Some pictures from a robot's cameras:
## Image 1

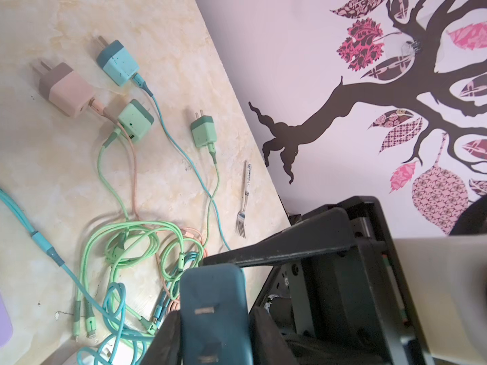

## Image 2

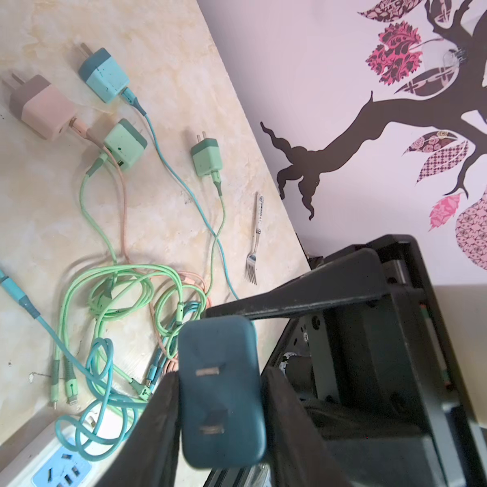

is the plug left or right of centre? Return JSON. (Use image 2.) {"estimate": "left"}
